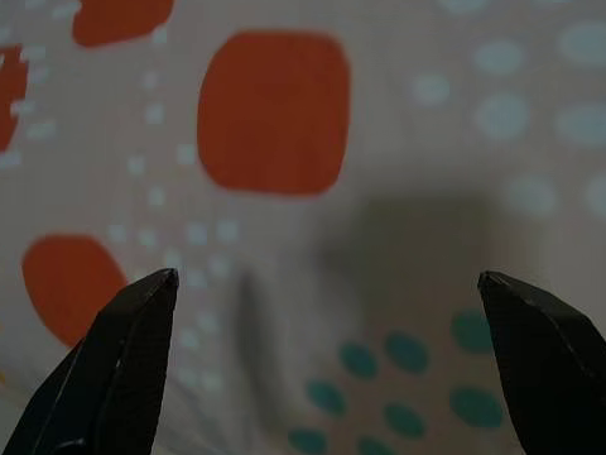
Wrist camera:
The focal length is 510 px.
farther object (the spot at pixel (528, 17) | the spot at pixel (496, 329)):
spot at pixel (528, 17)
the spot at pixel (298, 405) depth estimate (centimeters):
17.8
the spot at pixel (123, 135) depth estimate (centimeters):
18.3
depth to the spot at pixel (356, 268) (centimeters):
15.4
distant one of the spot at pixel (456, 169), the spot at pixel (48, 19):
spot at pixel (48, 19)
